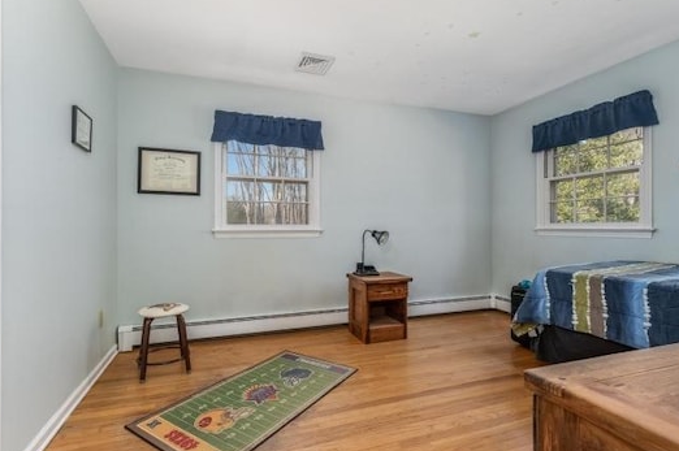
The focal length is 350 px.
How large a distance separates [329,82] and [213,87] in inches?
43.4

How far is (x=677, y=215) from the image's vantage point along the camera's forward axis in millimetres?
2765

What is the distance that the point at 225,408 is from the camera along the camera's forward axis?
200 centimetres

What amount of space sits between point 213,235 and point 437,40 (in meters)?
2.54

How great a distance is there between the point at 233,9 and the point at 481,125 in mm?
3302

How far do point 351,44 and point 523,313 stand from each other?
2517 millimetres

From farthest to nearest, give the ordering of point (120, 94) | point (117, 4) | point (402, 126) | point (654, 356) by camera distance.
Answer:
point (402, 126) > point (120, 94) > point (117, 4) > point (654, 356)

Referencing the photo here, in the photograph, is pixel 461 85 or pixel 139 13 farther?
pixel 461 85

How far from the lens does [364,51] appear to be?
2.90 metres

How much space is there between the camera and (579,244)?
3.48 m

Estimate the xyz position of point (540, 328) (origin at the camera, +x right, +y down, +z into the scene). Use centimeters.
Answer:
(159, 82, 279)

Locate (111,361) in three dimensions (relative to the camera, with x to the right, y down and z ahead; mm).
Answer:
(-1770, 1060, 2699)

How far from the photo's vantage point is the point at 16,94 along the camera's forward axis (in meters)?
1.48

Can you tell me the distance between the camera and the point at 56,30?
1886 millimetres

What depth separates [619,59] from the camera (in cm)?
305

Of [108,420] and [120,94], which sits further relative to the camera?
[120,94]

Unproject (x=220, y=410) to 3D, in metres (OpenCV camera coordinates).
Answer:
(-0.68, 1.06, 1.99)

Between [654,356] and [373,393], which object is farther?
[373,393]

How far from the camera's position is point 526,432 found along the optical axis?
180 cm

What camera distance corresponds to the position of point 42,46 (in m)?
1.72

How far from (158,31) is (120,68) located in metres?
0.79

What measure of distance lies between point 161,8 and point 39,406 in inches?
93.9

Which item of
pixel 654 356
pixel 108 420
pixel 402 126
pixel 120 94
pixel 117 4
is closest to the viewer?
pixel 654 356
